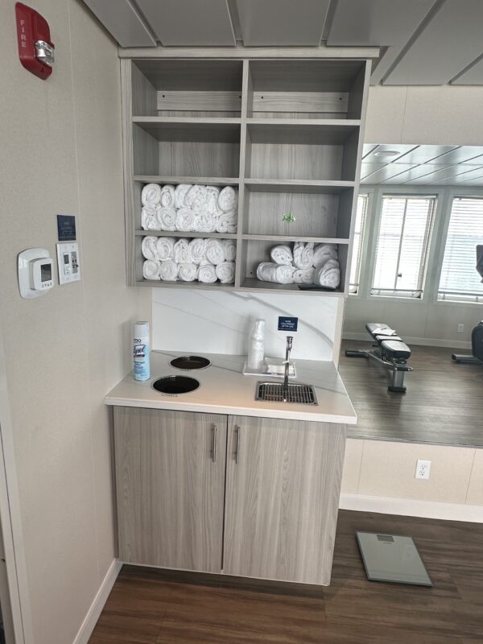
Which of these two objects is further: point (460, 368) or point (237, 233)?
point (460, 368)

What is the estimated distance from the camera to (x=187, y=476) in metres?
1.67

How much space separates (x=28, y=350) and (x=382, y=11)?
60.4 inches

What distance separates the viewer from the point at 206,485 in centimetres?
167

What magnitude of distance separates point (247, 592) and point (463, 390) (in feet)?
9.80

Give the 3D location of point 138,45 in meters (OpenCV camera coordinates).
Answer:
(-0.41, -1.11, 1.54)

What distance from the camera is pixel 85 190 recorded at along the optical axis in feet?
4.50

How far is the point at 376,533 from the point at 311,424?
3.61 feet

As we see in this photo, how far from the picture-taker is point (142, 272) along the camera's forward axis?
187 centimetres

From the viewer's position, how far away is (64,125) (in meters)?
1.21

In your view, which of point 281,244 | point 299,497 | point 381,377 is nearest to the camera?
point 299,497

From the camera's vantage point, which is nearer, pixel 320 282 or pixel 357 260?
pixel 320 282

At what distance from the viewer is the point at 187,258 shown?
1.84 metres

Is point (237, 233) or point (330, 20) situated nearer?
point (330, 20)

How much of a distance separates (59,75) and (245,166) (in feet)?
2.52

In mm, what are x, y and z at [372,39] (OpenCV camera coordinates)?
(488, -1052, 1432)

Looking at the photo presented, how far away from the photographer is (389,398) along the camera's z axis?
336 cm

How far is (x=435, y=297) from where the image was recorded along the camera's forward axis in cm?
557

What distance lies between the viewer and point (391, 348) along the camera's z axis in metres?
3.88

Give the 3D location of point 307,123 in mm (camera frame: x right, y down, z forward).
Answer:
(271, -811, 1568)

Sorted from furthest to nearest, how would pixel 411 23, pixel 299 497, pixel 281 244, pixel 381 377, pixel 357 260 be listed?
pixel 357 260 → pixel 381 377 → pixel 281 244 → pixel 299 497 → pixel 411 23

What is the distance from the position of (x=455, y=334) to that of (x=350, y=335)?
148 centimetres

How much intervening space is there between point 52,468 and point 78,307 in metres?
0.54
